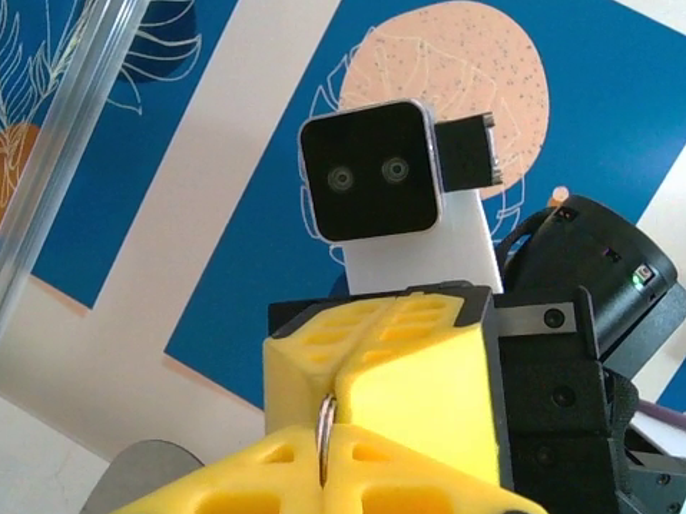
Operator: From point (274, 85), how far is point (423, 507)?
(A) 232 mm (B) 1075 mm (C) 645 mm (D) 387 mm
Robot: C
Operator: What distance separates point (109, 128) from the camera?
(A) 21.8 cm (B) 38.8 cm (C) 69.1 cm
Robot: C
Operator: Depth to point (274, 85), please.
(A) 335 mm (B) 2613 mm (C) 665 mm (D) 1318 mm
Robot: C
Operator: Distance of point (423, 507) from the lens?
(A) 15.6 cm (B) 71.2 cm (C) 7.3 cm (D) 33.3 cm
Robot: C
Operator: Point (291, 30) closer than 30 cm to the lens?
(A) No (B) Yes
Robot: A
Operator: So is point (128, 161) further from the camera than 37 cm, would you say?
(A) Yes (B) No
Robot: A
